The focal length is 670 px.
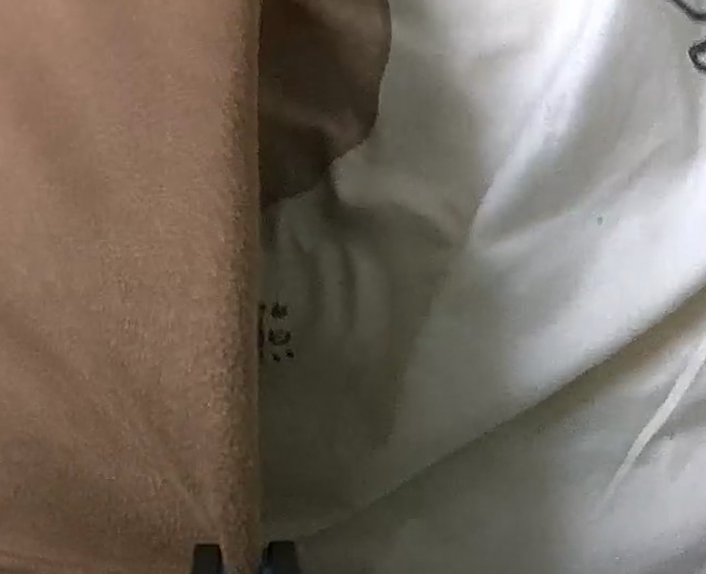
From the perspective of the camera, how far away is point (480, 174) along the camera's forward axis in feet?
0.744

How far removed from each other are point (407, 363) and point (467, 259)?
0.138ft

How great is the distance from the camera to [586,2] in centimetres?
21.4

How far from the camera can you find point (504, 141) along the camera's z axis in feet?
0.735

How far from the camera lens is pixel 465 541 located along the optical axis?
234mm

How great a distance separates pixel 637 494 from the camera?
22.3cm

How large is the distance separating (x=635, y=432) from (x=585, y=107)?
0.377 feet

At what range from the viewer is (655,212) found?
0.216 m

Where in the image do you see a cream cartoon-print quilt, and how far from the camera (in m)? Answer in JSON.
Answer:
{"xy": [613, 262], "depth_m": 0.218}

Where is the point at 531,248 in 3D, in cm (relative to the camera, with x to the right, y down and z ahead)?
(6.2, -1.4, 22.3)

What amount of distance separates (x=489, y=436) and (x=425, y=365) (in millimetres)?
35

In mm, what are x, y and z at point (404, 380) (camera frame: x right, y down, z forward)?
(18, 33, 233)

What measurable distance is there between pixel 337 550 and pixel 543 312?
0.388 feet

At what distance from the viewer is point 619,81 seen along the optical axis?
0.214 meters

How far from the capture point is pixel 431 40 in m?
0.232
